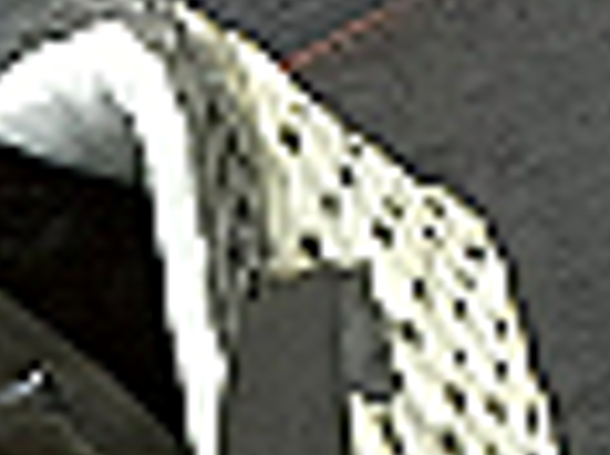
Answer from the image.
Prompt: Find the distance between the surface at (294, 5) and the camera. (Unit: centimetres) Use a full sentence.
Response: Along the camera's viewing axis, the surface at (294, 5) is 69.4cm out.

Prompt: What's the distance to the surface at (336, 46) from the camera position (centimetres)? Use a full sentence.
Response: The range from the camera to the surface at (336, 46) is 68.0cm.

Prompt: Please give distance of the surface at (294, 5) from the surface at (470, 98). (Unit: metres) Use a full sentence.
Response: From the surface at (294, 5) to the surface at (470, 98) it is 0.149m.

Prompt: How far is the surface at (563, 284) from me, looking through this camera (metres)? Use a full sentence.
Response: The surface at (563, 284) is at a depth of 0.604m.

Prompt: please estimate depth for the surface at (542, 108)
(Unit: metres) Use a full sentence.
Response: The depth of the surface at (542, 108) is 0.624m.

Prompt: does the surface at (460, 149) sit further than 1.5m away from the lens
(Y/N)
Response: N

